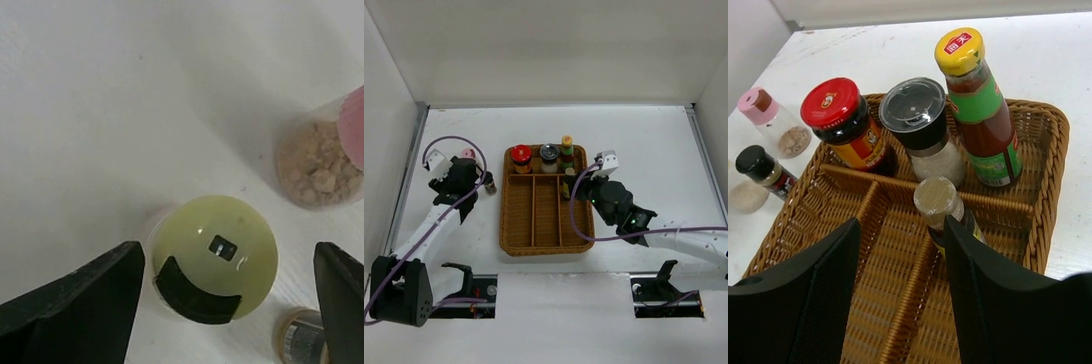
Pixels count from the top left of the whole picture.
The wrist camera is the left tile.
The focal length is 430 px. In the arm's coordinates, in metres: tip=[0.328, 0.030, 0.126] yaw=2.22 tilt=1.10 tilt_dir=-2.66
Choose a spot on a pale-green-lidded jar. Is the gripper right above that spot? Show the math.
Pale-green-lidded jar: at (215, 271)
Where the gripper would land: (221, 253)
Error right in the image ≈ -0.002 m
Error up in the image ≈ -0.006 m
Image right, in the arm's axes = (cos(yaw), sin(yaw)) = (cos(2.22), sin(2.22)) = (-0.605, 0.797)
Image up, in the arm's axes = (-sin(yaw), cos(yaw)) = (-0.797, -0.605)
Move = error right × image right + error up × image up = -0.002 × (-0.605, 0.797) + (-0.006) × (-0.797, -0.605) = (0.006, 0.002) m
Target = tip + move = (0.328, 0.030) + (0.006, 0.002) = (0.334, 0.032) m
Distance to move = √(0.006² + 0.002²) = 0.006 m
Lined up (within 0.02 m)? 0.006 < 0.02, so yes
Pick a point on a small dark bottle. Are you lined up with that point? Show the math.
Small dark bottle: at (304, 337)
Where the gripper would land: (221, 253)
Error right in the image ≈ 0.064 m
Error up in the image ≈ -0.038 m
Image right, in the arm's axes = (cos(yaw), sin(yaw)) = (cos(2.22), sin(2.22)) = (-0.605, 0.797)
Image up, in the arm's axes = (-sin(yaw), cos(yaw)) = (-0.797, -0.605)
Move = error right × image right + error up × image up = 0.064 × (-0.605, 0.797) + (-0.038) × (-0.797, -0.605) = (-0.008, 0.074) m
Target = tip + move = (0.328, 0.030) + (-0.008, 0.074) = (0.320, 0.104) m
Distance to move = √((-0.008)² + 0.074²) = 0.074 m
Lined up (within 0.02 m)? 0.074 ≥ 0.02, so no
